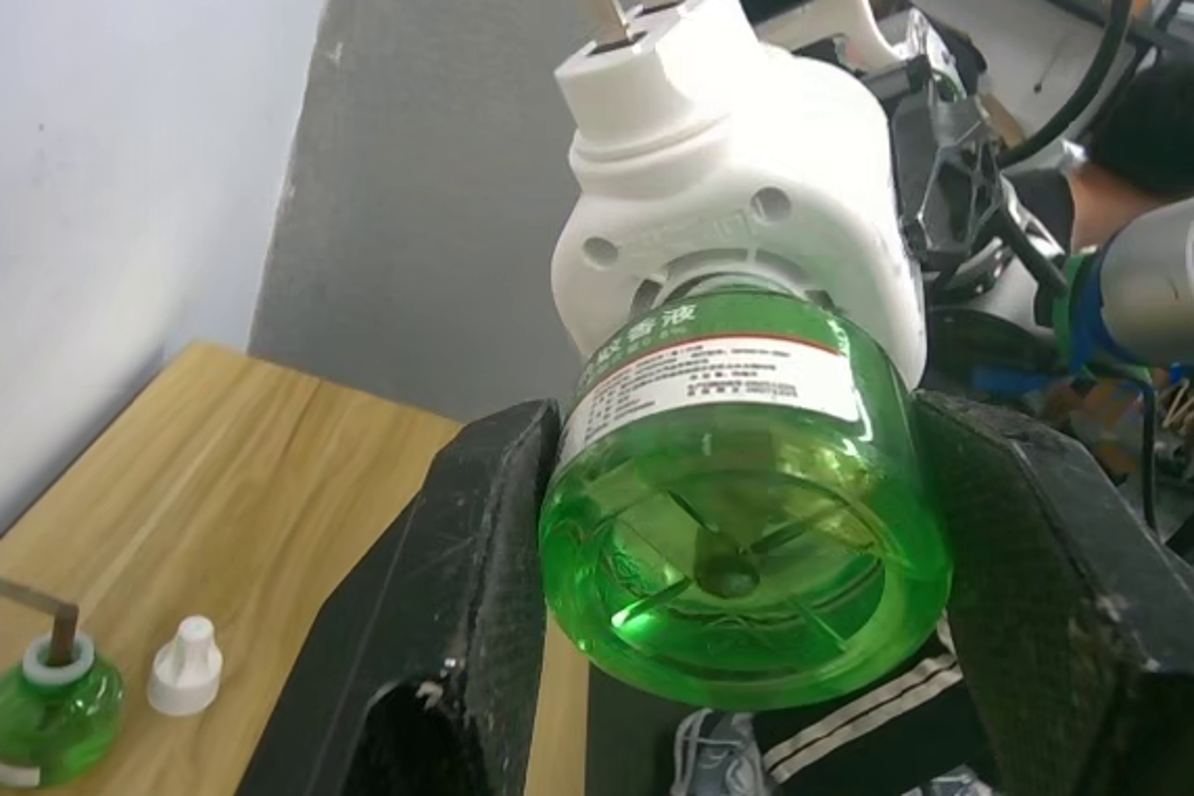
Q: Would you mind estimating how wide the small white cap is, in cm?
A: 2.6 centimeters.
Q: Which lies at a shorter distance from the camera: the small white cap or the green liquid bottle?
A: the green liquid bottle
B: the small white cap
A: A
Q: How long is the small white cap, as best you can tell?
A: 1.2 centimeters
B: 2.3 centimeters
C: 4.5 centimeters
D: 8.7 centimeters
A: C
